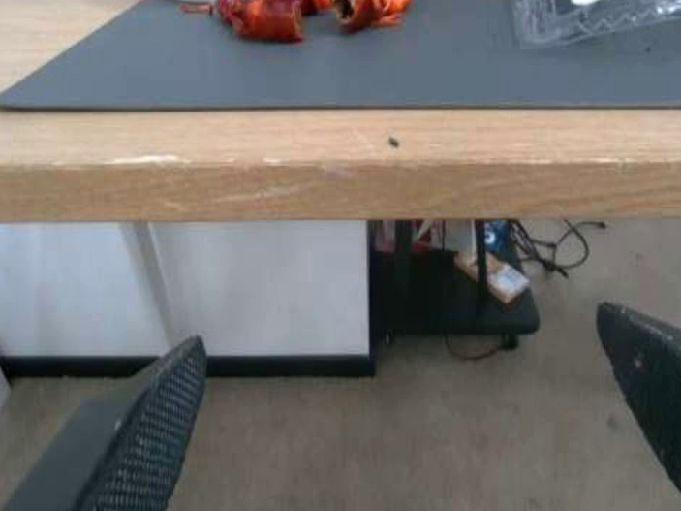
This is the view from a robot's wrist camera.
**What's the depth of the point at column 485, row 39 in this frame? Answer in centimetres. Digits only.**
30.4

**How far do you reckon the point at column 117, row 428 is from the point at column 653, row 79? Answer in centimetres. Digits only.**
27.7

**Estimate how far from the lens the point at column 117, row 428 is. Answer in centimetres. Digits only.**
8.4

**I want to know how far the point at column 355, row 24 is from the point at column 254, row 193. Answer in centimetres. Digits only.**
15.1

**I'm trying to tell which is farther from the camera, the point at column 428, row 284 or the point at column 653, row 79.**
point at column 428, row 284

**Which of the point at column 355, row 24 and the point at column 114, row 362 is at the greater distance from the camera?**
point at column 114, row 362

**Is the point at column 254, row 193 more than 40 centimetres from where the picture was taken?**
no

